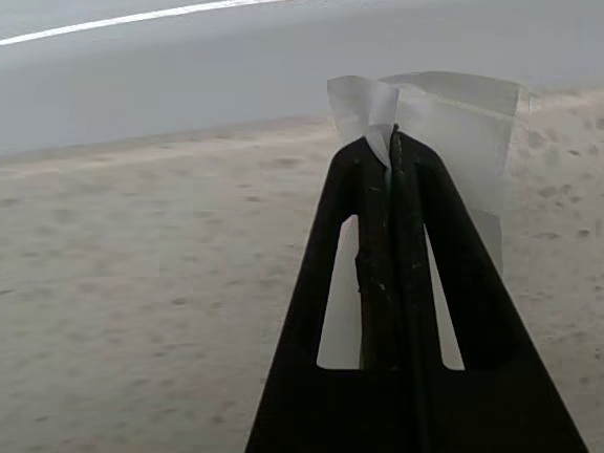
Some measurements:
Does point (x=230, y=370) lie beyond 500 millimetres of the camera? no
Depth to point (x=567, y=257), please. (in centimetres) Its depth is about 18.8 centimetres.
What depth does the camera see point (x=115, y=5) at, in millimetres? 289 millimetres, roughly.
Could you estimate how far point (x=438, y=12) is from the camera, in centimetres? 27.7 centimetres or so.
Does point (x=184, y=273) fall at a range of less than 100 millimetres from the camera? no
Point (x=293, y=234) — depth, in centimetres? Estimated at 18.9 centimetres.
